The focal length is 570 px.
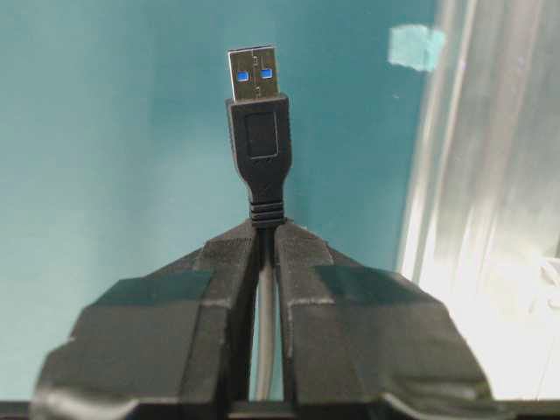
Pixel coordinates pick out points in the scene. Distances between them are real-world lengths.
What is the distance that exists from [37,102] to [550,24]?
0.503 ft

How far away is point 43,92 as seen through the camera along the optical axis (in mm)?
178

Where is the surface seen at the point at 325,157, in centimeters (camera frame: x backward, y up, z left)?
(-19.1, 2.1, -1.7)

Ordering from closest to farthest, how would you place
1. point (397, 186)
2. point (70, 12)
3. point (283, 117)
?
point (283, 117)
point (70, 12)
point (397, 186)

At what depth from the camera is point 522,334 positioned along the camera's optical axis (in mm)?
193

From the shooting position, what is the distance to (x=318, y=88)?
18.2 cm

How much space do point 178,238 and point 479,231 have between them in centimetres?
10.0

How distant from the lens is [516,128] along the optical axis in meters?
0.165

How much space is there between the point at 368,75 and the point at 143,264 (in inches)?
3.97

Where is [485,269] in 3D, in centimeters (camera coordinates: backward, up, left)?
(-18.2, -1.6, -6.7)

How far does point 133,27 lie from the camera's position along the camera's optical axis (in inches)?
6.76

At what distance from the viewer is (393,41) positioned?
0.582 ft

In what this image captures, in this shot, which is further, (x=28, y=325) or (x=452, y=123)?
(x=28, y=325)

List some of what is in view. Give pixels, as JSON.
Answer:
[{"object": "USB cable", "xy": [260, 144]}]

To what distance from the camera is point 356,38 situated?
17.7cm

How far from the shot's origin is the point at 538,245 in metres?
0.180

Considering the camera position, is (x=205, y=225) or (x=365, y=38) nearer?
(x=365, y=38)

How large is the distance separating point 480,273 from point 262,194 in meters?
0.079
